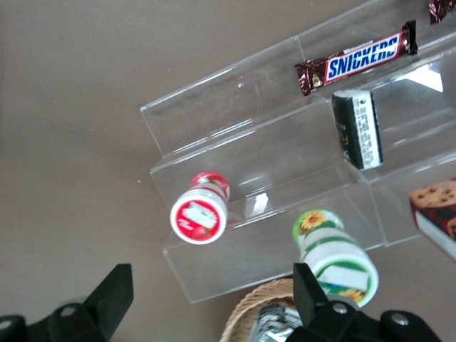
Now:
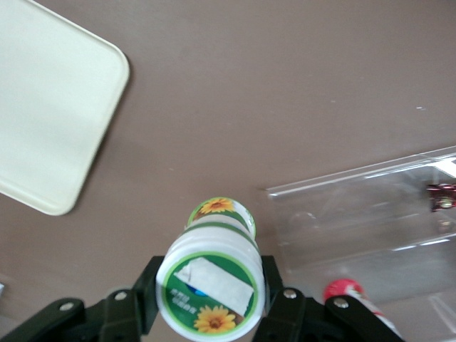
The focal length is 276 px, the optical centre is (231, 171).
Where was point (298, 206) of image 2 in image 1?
[180, 116]
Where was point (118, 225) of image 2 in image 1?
[27, 166]
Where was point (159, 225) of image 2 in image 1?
[61, 159]
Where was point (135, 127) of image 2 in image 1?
[8, 67]
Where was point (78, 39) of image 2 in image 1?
out of view
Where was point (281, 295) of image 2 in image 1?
on the gripper
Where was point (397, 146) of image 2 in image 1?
[262, 29]
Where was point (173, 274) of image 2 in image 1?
moved
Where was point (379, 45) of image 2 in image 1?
out of view
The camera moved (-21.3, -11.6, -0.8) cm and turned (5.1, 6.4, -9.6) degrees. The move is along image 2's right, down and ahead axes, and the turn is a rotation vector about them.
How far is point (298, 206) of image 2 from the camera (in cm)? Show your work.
In image 1: (180, 116)
Lens distortion: small
Corrected for the turn = (180, 116) rotated by (-5.1, -6.4, 9.6) degrees = (157, 130)
Parallax in x = 157 - 298 = -141 px
Pixels from centre = 157 - 231 = -74 px
Depth = (focal length * move right - pixels from centre * move ahead) / parallax = (276 * (-21.3) - (-74) * (-0.8)) / (-141) = (-5878.8 - 59.2) / (-141) = -5938 / (-141) = 42.1 cm
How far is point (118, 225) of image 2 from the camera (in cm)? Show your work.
In image 1: (27, 166)
Lens distortion: small
Corrected for the turn = (27, 166) rotated by (-5.1, -6.4, 9.6) degrees = (-22, 151)
Parallax in x = -22 - 118 = -140 px
Pixels from centre = -22 - 231 = -253 px
Depth = (focal length * move right - pixels from centre * move ahead) / parallax = (276 * (-21.3) - (-253) * (-0.8)) / (-140) = (-5878.8 - 202.4) / (-140) = -6081.2 / (-140) = 43.4 cm
